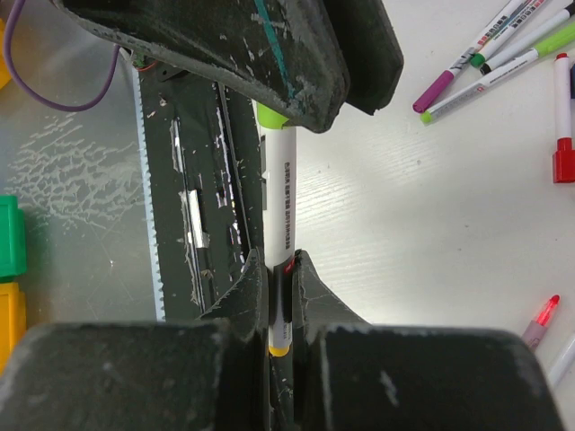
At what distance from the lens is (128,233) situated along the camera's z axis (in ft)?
1.451

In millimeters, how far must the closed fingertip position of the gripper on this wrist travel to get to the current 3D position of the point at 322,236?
197

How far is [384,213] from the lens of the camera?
12.66 inches

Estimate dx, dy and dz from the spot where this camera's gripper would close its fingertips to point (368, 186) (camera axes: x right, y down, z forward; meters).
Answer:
(0.079, -0.045, 0.182)

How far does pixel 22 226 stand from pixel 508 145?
24.80 inches

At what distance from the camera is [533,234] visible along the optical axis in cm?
27.2

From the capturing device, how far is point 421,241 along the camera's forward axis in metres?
0.305

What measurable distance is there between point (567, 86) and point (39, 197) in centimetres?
65.3

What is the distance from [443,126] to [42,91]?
2.003ft

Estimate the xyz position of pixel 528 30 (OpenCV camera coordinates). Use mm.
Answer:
(204, -158, 294)

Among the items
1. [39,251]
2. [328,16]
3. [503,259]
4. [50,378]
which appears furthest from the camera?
[39,251]

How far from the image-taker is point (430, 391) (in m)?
0.031

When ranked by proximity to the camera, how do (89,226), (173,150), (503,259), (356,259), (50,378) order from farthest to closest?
1. (89,226)
2. (173,150)
3. (356,259)
4. (503,259)
5. (50,378)

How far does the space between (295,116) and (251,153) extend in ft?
1.061

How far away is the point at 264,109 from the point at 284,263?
2.04 inches

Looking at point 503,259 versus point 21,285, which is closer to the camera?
point 503,259

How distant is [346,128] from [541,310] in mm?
224

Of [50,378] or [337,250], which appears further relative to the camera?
[337,250]

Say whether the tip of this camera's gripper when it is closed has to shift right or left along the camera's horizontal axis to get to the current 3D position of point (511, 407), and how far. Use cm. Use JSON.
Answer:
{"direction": "right", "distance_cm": 2.1}

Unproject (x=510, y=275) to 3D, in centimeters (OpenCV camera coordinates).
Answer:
(17.6, 4.6, 27.4)

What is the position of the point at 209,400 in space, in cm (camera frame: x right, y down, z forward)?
(-0.7, 1.6, 3.1)

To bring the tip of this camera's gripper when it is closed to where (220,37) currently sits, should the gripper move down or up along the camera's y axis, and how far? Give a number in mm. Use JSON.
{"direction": "up", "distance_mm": 56}

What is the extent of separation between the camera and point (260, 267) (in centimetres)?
11.9

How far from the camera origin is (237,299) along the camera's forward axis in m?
0.092

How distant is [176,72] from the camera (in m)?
0.439

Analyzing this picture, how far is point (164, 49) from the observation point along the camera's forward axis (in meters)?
0.084

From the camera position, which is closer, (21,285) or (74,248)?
(74,248)
